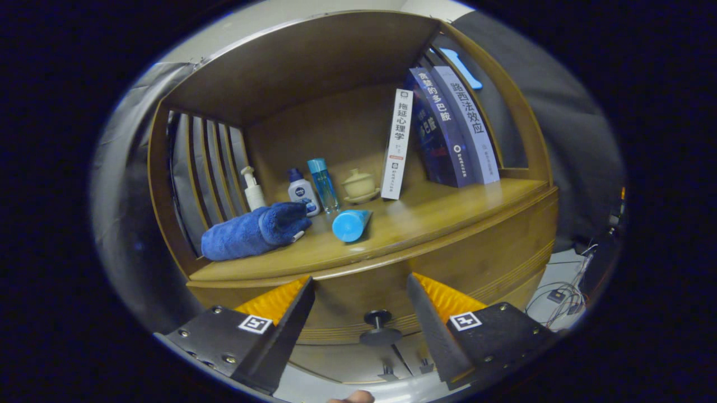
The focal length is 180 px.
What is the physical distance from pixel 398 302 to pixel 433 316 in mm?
72

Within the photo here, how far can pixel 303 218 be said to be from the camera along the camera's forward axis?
0.32 meters

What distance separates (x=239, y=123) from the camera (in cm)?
39.6

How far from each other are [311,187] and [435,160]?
0.941 ft

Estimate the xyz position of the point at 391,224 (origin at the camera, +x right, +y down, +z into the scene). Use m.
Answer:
(0.032, 0.019, 0.202)

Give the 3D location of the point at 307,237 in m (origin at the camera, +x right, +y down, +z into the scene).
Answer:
(-0.077, 0.046, 0.246)

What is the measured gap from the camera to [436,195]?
270 millimetres

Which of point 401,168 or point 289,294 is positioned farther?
point 401,168

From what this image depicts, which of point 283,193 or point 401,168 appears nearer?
point 401,168

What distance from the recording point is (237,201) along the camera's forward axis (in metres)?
0.37

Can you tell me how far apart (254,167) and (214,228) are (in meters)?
0.31

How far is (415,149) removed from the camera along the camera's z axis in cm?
44.3

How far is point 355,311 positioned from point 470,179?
273mm

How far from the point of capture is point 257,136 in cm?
44.7

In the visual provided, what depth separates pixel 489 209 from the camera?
148mm

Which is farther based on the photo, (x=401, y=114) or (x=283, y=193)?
(x=283, y=193)

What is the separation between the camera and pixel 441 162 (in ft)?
1.01

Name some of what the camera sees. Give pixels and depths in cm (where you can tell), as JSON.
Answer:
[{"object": "rolled blue towel", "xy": [255, 230], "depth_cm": 20.0}, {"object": "pale lidded cup", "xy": [359, 184], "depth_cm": 38.3}, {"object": "countertop", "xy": [437, 215], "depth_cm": 18.2}, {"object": "blue tube", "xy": [351, 224], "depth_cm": 17.2}, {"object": "white pump bottle", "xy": [253, 189], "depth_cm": 38.4}, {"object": "clear blue bottle", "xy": [323, 183]}]
